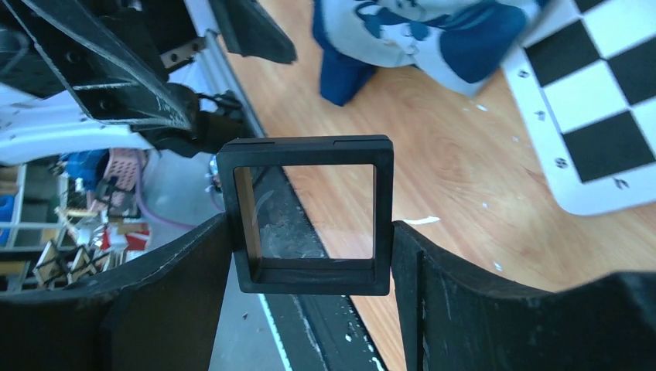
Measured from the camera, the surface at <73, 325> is 5.5 cm away.
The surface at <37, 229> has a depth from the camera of 354.0 cm.
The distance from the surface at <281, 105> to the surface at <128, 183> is 58.0 cm.
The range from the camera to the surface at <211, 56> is 66.1 cm.
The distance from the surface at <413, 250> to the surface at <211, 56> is 67.0 cm.
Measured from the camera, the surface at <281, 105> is 46.7 cm away.
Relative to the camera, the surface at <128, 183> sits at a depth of 83.3 cm.
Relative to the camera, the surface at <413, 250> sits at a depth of 10.6 cm.
